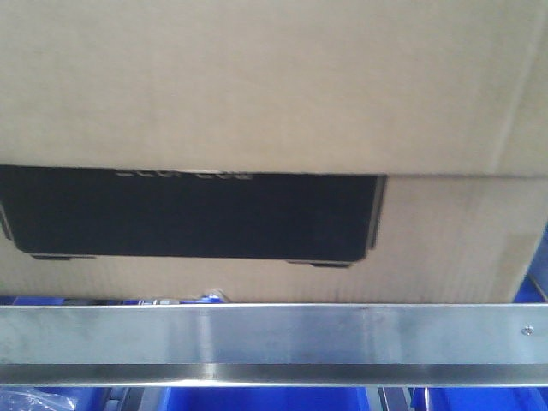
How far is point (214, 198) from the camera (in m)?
0.272
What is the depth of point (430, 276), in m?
0.300
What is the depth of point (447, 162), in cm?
24.5
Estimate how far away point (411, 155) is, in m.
0.241
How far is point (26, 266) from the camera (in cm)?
30.2
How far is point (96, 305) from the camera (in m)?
0.316
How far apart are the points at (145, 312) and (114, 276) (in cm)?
3.7
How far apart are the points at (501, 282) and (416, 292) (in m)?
0.060
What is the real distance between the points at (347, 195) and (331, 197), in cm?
1.0
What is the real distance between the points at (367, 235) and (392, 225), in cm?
1.7
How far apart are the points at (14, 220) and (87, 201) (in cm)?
5.3
